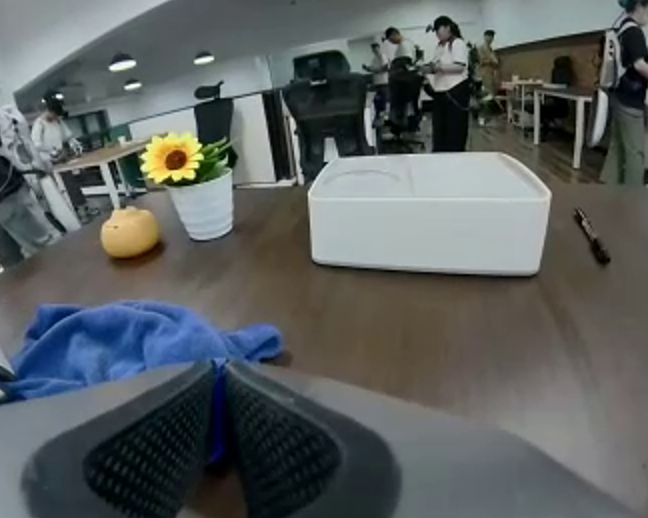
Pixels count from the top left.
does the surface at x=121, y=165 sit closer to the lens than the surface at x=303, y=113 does No.
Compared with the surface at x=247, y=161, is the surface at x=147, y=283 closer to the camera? Yes.
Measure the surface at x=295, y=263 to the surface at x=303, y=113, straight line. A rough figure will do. Roughly 1.7 meters.
